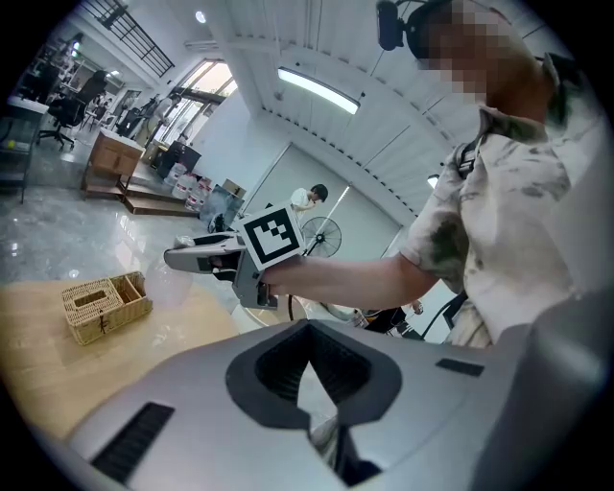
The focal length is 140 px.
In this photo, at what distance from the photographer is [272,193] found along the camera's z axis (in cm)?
327.4

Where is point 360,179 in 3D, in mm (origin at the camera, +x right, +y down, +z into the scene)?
(1243, -1606, 3153)

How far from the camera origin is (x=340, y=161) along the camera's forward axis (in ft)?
9.994

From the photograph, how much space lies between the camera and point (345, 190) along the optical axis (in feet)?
10.896

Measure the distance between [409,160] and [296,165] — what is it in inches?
94.10

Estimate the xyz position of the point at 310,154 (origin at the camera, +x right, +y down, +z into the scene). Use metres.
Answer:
(0.057, -2.226, 3.138)

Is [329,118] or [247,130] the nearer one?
[329,118]

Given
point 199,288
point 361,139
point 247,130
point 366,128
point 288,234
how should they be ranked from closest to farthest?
1. point 288,234
2. point 199,288
3. point 366,128
4. point 361,139
5. point 247,130

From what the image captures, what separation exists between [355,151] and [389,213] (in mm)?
1721

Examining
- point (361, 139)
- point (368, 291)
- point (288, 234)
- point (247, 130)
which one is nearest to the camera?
point (288, 234)

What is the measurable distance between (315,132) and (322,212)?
1872 mm

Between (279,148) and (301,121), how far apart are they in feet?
2.600

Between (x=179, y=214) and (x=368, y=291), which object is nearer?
(x=368, y=291)

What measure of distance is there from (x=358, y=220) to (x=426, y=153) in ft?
6.855

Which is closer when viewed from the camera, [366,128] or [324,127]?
[366,128]

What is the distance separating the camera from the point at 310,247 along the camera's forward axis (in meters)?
2.885

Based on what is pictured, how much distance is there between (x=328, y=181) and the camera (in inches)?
129.17

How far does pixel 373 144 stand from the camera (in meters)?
2.086

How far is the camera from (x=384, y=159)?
2279 millimetres

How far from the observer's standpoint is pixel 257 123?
9.195ft

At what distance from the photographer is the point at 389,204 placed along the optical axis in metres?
3.259

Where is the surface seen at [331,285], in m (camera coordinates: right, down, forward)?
(0.037, 0.060, 0.220)

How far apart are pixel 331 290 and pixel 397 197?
3861 mm
